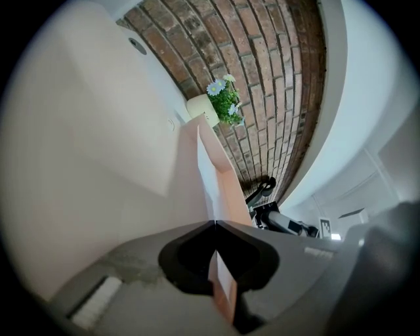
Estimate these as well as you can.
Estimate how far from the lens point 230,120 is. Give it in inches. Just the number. 12.2
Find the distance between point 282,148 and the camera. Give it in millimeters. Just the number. 615
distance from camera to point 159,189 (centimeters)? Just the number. 9.1
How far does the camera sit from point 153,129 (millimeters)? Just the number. 112
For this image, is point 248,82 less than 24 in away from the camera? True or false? true
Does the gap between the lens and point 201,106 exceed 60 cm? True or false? false
